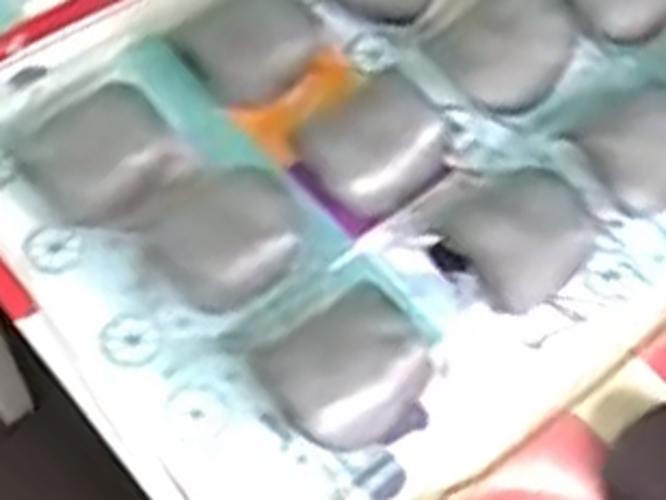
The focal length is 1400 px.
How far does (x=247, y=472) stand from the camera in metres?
0.803

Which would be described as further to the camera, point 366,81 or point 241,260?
point 366,81

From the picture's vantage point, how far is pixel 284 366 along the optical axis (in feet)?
2.675

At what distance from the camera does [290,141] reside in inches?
37.02

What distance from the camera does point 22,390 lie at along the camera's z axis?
5.430ft

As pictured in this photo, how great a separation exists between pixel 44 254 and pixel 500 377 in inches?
11.68

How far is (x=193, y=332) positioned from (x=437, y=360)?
149mm

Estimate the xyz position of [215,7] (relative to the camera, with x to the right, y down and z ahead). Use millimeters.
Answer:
(-84, -172, 1002)

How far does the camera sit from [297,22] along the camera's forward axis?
0.979 metres

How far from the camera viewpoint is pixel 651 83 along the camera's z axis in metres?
0.955

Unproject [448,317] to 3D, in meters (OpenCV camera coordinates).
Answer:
(0.072, 0.042, 0.872)

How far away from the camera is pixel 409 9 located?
101.5cm

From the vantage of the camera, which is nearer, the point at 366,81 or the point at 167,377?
the point at 167,377

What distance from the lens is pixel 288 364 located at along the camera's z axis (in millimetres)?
815

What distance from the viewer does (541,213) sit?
35.49 inches

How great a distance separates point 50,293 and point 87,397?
0.077m

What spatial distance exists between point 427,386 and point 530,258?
0.115 meters

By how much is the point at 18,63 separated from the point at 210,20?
0.137 m

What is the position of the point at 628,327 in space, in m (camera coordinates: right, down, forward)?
(0.182, 0.048, 0.860)

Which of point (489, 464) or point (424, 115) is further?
point (424, 115)

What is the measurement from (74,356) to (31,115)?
0.623ft
